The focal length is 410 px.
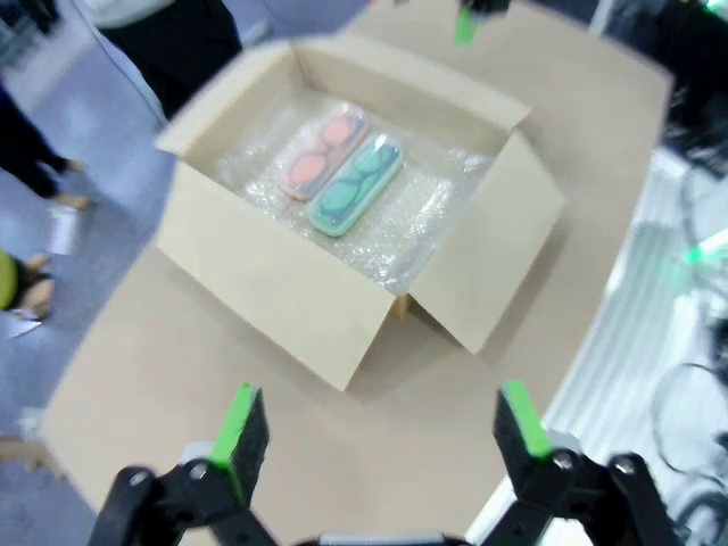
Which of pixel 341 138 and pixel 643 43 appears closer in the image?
pixel 341 138

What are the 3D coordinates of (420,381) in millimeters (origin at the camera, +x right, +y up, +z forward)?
(67, -121, 478)

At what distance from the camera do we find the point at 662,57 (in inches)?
51.95

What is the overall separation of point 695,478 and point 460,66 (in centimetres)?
85.2

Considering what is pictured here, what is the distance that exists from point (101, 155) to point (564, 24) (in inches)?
87.75

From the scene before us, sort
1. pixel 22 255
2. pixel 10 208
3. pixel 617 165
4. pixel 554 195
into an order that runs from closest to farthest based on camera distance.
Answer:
pixel 554 195, pixel 617 165, pixel 22 255, pixel 10 208

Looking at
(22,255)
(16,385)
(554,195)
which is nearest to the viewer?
(554,195)

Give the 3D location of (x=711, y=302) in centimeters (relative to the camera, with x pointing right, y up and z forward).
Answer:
(68.4, -4.4, 60.5)

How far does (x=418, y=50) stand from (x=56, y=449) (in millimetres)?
913

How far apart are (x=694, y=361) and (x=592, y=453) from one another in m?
0.272

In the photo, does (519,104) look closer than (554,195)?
No

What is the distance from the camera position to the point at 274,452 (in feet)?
1.521

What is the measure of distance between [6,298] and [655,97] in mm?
2195

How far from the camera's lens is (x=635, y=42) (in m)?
1.823

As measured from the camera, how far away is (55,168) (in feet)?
5.479

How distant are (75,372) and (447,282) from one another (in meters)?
0.562

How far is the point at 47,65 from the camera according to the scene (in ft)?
7.026

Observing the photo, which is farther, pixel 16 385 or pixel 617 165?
pixel 16 385

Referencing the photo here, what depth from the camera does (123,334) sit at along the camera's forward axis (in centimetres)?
53.2

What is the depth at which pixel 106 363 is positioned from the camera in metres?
0.521

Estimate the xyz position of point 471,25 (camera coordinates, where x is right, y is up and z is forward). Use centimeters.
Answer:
(9.6, 22.6, 31.1)

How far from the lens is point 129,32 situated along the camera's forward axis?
2.566ft

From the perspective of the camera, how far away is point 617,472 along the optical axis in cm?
8.3
